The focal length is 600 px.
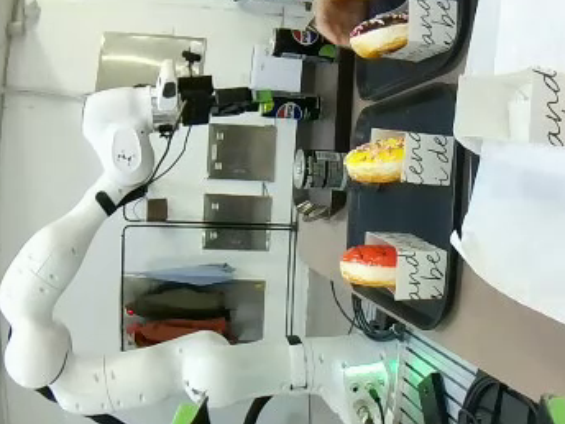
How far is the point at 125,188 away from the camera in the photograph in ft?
3.45

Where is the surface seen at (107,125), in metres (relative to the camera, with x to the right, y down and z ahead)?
(-0.310, -0.152, 1.015)

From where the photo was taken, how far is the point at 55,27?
288.4 cm

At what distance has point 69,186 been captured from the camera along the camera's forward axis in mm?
2948

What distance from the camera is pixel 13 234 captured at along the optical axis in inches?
114.72

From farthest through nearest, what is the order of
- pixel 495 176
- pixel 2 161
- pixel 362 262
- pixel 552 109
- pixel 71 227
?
pixel 2 161 → pixel 71 227 → pixel 362 262 → pixel 495 176 → pixel 552 109

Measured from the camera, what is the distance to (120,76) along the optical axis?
295.1 cm

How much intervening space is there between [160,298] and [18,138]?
1.12 metres

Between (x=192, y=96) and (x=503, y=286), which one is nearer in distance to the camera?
(x=503, y=286)

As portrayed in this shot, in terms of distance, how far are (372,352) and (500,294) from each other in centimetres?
72.9

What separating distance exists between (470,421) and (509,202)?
0.46 metres

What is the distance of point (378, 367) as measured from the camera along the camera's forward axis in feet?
3.79

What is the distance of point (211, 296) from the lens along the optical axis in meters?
3.09

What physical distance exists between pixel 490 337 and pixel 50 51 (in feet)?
9.61

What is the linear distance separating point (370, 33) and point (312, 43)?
0.43m

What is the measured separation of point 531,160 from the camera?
1.380ft

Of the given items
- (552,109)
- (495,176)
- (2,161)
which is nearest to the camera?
(552,109)

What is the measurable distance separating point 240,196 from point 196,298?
0.58m

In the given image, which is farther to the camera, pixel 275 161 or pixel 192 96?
pixel 275 161

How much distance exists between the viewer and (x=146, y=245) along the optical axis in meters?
3.04

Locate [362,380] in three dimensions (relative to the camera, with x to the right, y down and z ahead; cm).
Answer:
(15.7, 33.9, 115.8)

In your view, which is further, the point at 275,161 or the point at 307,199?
the point at 275,161

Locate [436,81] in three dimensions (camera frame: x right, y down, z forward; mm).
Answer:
(167, -146, 632)
